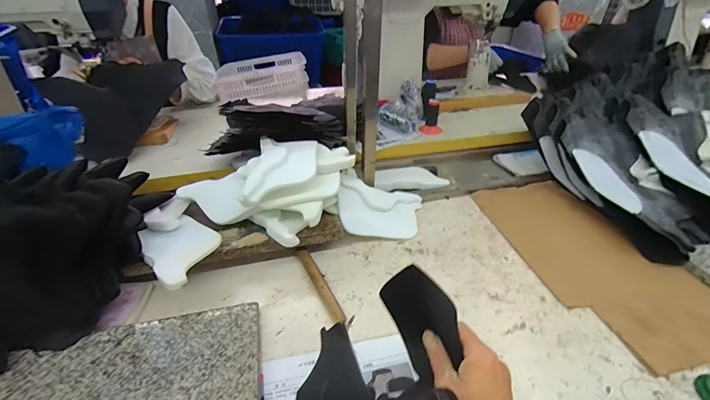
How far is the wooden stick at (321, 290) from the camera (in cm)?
61.6
